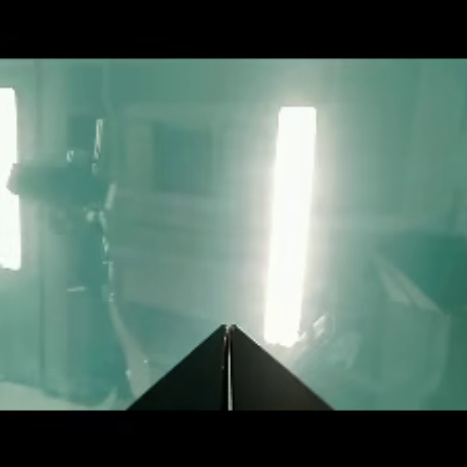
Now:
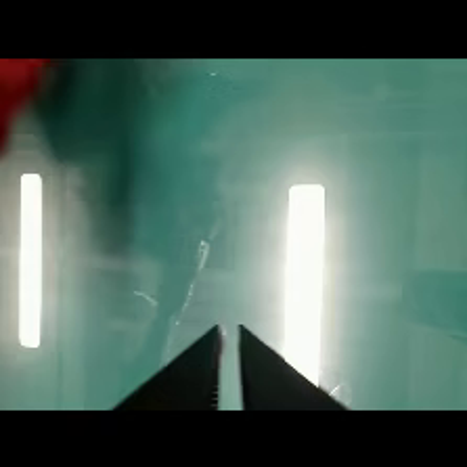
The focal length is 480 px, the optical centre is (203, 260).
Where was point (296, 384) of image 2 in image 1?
on the gripper
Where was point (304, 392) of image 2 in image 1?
on the gripper
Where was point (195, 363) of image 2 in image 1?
on the gripper
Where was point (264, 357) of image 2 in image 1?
on the gripper
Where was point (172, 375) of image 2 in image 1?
on the gripper
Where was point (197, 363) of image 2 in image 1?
on the gripper
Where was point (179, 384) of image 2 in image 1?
on the gripper
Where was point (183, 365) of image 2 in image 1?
on the gripper
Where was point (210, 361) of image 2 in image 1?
on the gripper
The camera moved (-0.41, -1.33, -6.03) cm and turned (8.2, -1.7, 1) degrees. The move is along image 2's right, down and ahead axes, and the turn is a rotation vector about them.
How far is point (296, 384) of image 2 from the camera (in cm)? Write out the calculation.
Match in image 1: it moves with the camera, so can't triangulate
Depth ≈ 11.9 cm
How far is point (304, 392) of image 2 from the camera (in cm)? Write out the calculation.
Match in image 1: it moves with the camera, so can't triangulate
Depth ≈ 11.4 cm
